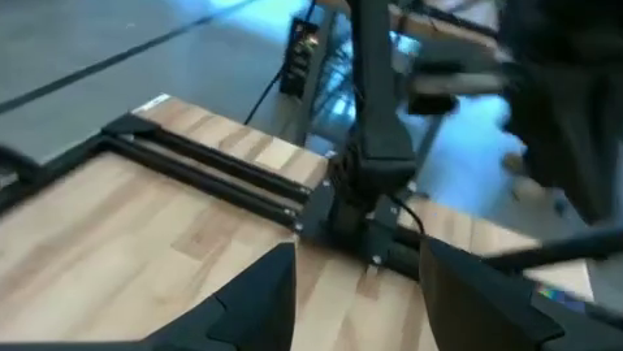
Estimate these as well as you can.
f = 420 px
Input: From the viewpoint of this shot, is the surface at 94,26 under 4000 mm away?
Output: Yes
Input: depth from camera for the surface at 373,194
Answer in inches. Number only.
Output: 19.8
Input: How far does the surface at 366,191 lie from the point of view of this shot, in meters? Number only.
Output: 0.498
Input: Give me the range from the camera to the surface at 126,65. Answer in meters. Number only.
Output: 2.527
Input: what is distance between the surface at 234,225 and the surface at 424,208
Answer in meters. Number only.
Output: 0.302
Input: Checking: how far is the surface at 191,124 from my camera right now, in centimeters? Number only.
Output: 71.9
